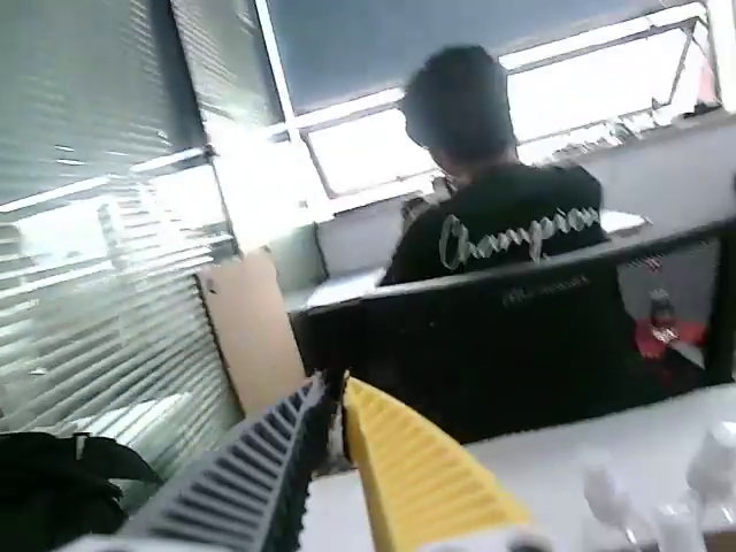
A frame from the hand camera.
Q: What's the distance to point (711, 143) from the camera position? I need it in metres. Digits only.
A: 1.97
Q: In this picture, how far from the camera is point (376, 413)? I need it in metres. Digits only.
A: 0.12
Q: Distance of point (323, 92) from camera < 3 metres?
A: yes
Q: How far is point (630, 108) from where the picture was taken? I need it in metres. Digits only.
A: 2.09
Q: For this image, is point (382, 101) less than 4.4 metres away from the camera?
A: yes
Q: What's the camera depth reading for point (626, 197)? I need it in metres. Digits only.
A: 2.03
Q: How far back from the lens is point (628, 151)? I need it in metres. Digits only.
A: 2.00
